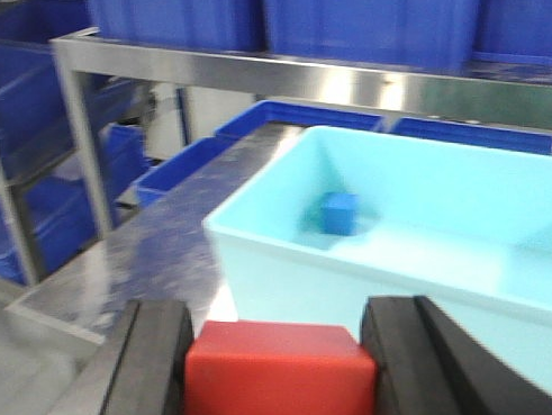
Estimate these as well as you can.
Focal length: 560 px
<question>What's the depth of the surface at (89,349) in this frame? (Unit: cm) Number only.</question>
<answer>50</answer>
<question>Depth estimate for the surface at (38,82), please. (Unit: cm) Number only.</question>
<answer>141</answer>
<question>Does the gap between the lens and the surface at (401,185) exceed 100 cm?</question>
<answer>No.</answer>
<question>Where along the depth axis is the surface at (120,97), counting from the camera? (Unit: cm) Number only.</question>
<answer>165</answer>
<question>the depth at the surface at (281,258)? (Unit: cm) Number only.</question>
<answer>42</answer>
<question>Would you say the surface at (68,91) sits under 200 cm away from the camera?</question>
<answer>Yes.</answer>
